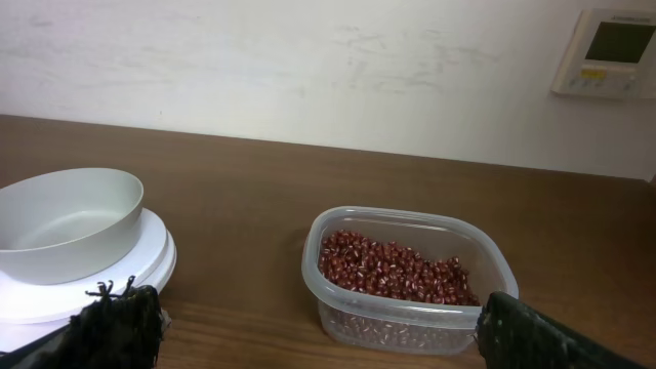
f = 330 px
Question: I'd like the distance from the camera to pixel (546, 48).
1) 20.4 inches
2) 12.1 inches
Answer: 1)

Question: Which of pixel (379, 185) and pixel (17, 127) is at the front, depth-wise?
1) pixel (379, 185)
2) pixel (17, 127)
Answer: 1)

Question: Has pixel (368, 159) got more than 40 inches of space between it and the camera?
1) Yes
2) No
Answer: 2)

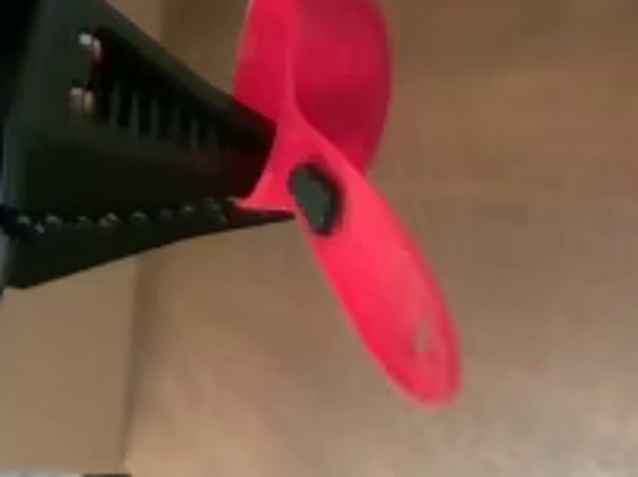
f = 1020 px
Question: I'd like the distance from the camera to pixel (183, 268).
1) 14.7 inches
2) 31.8 inches
3) 68.9 inches
Answer: 2)

Question: Which of pixel (33, 205) and pixel (133, 331) is at the front, depth-wise?
1) pixel (33, 205)
2) pixel (133, 331)
Answer: 1)

Question: Has pixel (212, 32) got more than 64 inches of space between it and the camera?
1) No
2) Yes
Answer: 1)

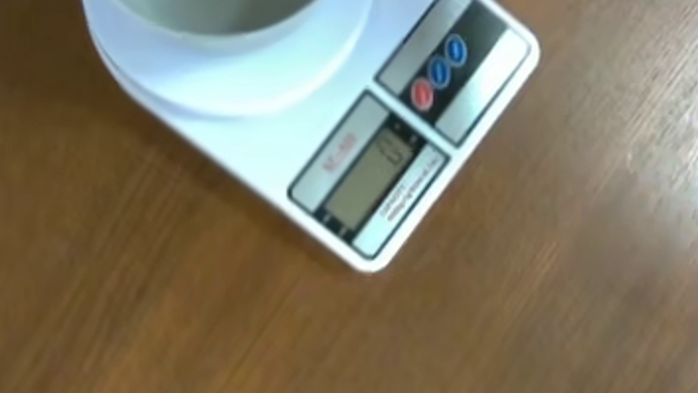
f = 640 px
Question: I'd like the distance from the camera to pixel (176, 40).
1) 3.7 inches
2) 10.4 inches
3) 6.2 inches
4) 17.2 inches
Answer: 2)

Question: Has pixel (374, 42) got more than 27 inches of space between it and the camera?
1) Yes
2) No
Answer: 2)

